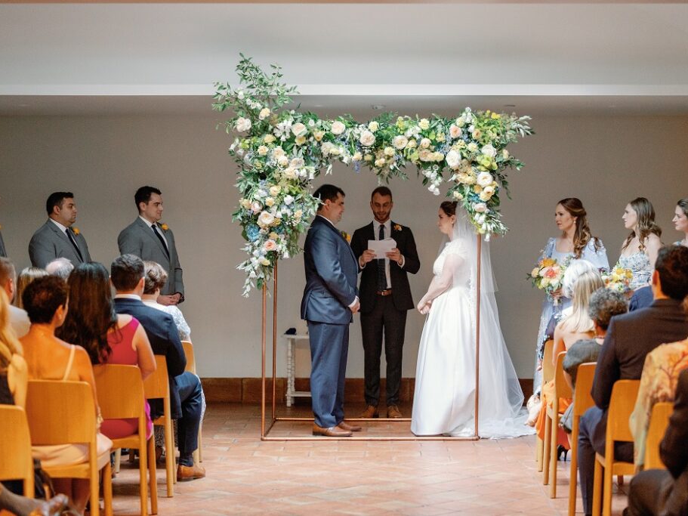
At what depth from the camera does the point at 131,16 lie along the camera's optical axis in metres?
7.95

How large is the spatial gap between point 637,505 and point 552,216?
6.26 metres

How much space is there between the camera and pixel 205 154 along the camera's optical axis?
974 cm

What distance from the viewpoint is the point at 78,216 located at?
9760 mm

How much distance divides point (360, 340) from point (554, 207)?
2.33m

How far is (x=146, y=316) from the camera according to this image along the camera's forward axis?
18.1 feet

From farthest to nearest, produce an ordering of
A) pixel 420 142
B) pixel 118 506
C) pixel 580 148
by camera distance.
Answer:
1. pixel 580 148
2. pixel 420 142
3. pixel 118 506

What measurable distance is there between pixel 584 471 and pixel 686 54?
14.9 ft

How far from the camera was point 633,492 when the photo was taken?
3.60 m

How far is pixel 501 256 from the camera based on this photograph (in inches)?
381

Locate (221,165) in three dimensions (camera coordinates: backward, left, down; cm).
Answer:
(-976, 122, -92)

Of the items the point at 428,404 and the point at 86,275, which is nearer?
the point at 86,275

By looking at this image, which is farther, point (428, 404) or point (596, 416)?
point (428, 404)

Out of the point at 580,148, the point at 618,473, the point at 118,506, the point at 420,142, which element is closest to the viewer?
the point at 618,473

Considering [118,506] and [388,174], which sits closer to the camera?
[118,506]

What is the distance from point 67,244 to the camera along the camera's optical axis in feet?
27.9

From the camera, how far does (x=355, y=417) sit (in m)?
8.84

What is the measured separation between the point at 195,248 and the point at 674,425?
280 inches

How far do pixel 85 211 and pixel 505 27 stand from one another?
4.51 m

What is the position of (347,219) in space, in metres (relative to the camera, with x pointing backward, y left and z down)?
(-9.72, -0.03, -0.38)

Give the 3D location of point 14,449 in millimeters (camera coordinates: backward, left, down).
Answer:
(-3647, 1228, 715)

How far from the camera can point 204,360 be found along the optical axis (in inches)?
385

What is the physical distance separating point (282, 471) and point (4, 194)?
487 centimetres
